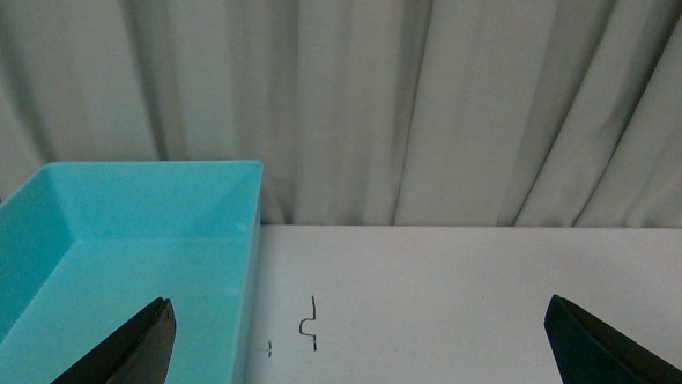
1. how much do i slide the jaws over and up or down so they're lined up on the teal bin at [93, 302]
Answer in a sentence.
Correction is 22.9 centimeters left and 24.8 centimeters down.
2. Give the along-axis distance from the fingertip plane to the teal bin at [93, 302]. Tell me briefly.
Around 27.5 centimeters to go.
